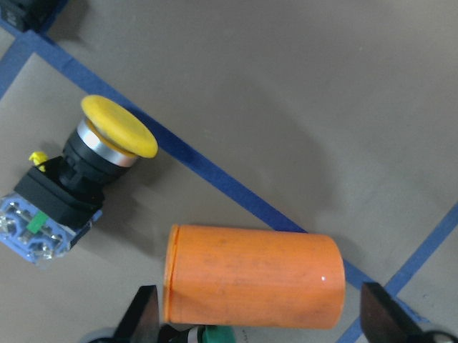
Query: Before I pick it up, is the smooth orange plastic cylinder wider than 9 cm?
(a) Yes
(b) No
Result: b
Query: How long is the smooth orange plastic cylinder at its longest point?
(a) 2.3 cm
(b) 4.4 cm
(c) 1.2 cm
(d) 8.2 cm
Result: d
Query: How far is the smooth orange plastic cylinder from where the picture was taken?
(a) 58.0 cm
(b) 14.5 cm
(c) 36.5 cm
(d) 23.0 cm
Result: b
Query: Please compute the straight-line distance between the yellow button at <117, 124> and the smooth orange plastic cylinder at <230, 276>.
(a) 8.2 cm
(b) 2.0 cm
(c) 16.8 cm
(d) 4.0 cm
Result: a
Query: Let me know the depth of the yellow button.
(a) 10.0 cm
(b) 14.2 cm
Result: b
